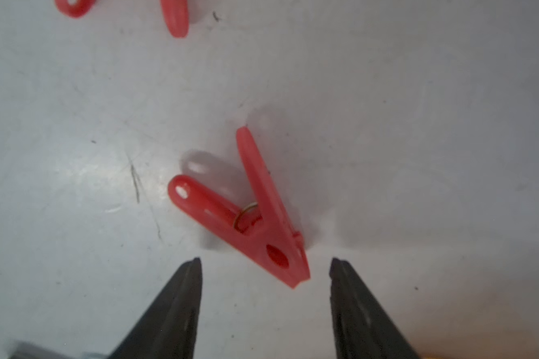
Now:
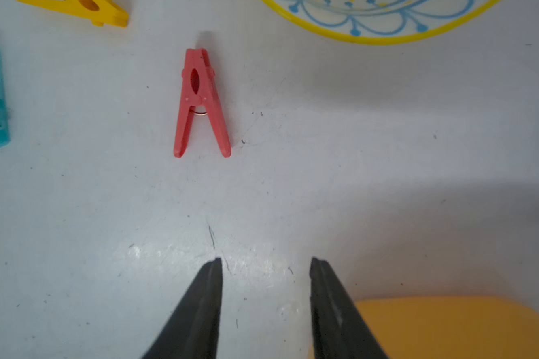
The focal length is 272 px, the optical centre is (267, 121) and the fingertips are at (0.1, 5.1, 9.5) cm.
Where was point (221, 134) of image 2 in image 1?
out of view
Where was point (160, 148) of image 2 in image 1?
out of view
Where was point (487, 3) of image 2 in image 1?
out of view
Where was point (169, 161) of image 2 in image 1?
[57, 26]
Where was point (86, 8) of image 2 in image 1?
out of view
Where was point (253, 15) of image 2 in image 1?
out of view
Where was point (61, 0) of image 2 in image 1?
out of view
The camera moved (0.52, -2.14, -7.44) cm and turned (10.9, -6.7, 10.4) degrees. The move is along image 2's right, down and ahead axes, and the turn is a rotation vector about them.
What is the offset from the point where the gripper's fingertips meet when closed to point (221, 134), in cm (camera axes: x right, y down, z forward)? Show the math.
In image 1: out of view, so can't triangulate
Estimated depth ≈ 14.9 cm
Right of the camera = (x − centre x) × depth ÷ focal length = (221 − 267) × 14.9 ÷ 272 = -2.5 cm
Down from the camera = (y − centre y) × depth ÷ focal length = (134 − 121) × 14.9 ÷ 272 = 0.7 cm
From the fingertips = (right, down, depth) − fingertips = (-2.5, 0.7, 14.9) − (0.1, 5.1, 9.5) = (-2.6, -4.4, 5.4) cm
Is that point where the fingertips would close? no
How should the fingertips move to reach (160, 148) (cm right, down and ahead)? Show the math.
In image 1: out of view, so can't triangulate
Estimated depth ≈ 16.1 cm
Right of the camera = (x − centre x) × depth ÷ focal length = (160 − 267) × 16.1 ÷ 272 = -6.3 cm
Down from the camera = (y − centre y) × depth ÷ focal length = (148 − 121) × 16.1 ÷ 272 = 1.6 cm
From the fingertips = (right, down, depth) − fingertips = (-6.3, 1.6, 16.1) − (0.1, 5.1, 9.5) = (-6.4, -3.5, 6.6) cm
Is that point where the fingertips would close? no
